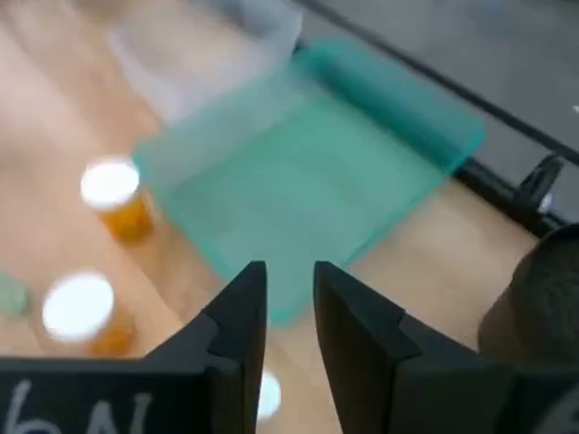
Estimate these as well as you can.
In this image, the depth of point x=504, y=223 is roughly 39.5 cm.
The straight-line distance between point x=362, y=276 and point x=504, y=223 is 15.8 cm.
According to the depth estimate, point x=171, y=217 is 36.2 cm from the camera.
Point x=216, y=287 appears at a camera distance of 32.8 cm.
